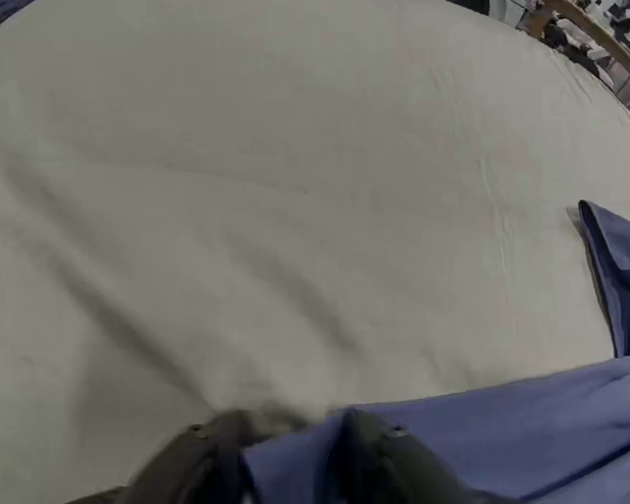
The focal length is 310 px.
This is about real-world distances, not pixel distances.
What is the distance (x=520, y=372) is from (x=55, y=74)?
383mm

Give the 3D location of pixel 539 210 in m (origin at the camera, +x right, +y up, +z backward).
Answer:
(0.156, 0.031, -0.181)

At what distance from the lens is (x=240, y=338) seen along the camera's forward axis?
109mm

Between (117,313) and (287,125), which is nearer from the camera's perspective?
(117,313)

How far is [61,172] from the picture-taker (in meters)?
0.128

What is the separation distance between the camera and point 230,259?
123 millimetres

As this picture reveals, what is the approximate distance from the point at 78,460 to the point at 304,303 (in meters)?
0.109

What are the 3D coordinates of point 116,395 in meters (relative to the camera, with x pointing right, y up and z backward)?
(-0.071, -0.051, -0.090)

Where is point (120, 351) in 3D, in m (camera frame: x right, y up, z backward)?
(-0.072, -0.036, -0.097)

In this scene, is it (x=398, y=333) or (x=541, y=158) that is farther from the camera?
(x=541, y=158)

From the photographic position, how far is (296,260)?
0.129 metres

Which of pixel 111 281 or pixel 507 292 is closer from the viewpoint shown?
pixel 111 281

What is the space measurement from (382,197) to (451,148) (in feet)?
0.253

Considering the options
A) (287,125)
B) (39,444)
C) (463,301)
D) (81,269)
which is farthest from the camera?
(287,125)

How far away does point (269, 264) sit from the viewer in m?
0.126

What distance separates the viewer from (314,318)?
0.118 meters

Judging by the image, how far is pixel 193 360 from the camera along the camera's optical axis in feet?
0.335

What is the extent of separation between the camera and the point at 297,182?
0.149 meters

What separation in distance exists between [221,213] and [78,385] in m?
0.094

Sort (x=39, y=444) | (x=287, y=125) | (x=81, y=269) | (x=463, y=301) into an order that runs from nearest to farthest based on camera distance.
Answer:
1. (x=39, y=444)
2. (x=81, y=269)
3. (x=463, y=301)
4. (x=287, y=125)

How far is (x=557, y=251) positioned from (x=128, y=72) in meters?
0.322

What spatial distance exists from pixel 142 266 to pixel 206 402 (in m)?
0.060

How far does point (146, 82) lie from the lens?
0.173 meters
